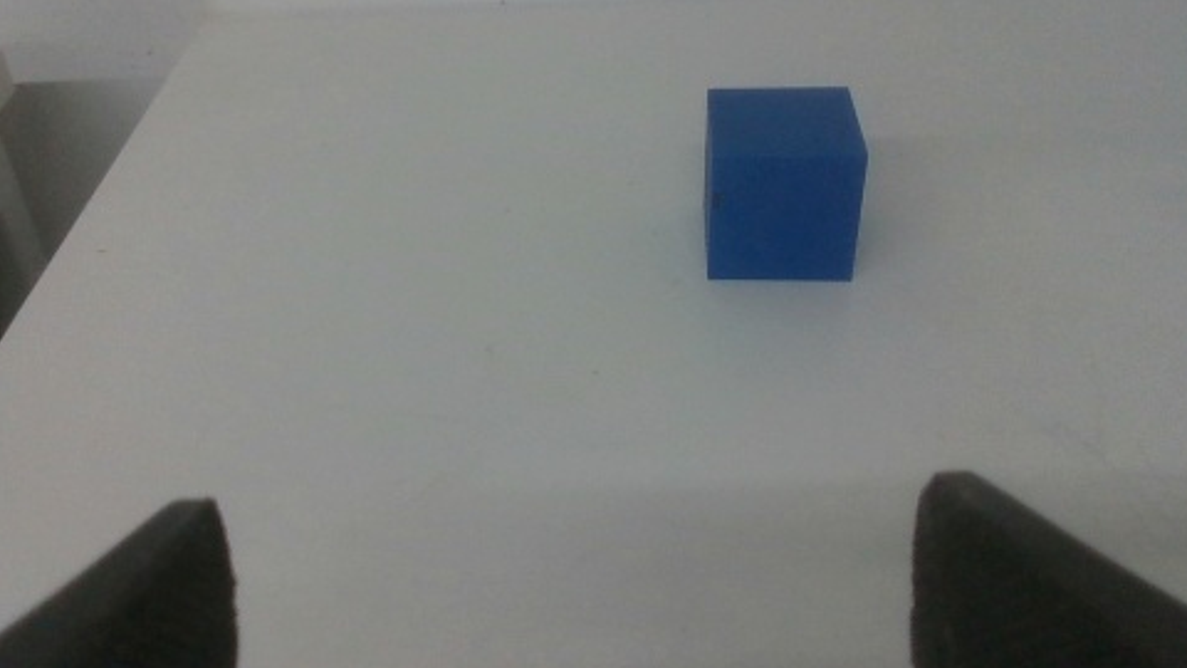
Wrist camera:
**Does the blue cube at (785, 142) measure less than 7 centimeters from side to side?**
Yes

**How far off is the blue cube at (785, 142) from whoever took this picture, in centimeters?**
Somewhere near 35.6 centimeters.

